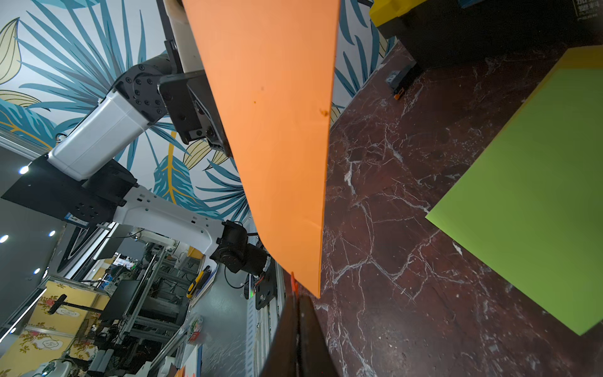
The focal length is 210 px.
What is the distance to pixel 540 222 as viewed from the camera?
0.20 meters

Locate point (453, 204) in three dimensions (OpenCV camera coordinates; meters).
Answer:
(0.199, 0.023, 0.266)

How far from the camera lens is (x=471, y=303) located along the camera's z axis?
21.2 centimetres

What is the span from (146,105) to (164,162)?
0.49m

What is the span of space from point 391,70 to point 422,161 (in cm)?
30.1

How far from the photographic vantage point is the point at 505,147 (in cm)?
24.9

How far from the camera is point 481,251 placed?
8.80 inches

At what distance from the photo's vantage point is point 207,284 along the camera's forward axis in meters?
0.82

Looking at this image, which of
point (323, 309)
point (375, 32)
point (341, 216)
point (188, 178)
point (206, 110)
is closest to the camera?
point (206, 110)

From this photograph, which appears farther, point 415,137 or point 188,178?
point 188,178

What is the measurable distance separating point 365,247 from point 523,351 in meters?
0.19

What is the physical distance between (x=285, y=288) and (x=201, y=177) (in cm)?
49.3

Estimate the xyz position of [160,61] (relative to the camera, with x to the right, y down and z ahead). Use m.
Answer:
(-0.174, -0.148, 0.271)

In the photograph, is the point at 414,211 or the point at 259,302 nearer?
the point at 414,211

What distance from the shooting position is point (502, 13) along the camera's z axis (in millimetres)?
256

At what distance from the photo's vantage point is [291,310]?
83 millimetres

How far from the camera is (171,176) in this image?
73.2cm

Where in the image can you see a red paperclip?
(294, 283)

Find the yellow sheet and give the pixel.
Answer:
[584,54]
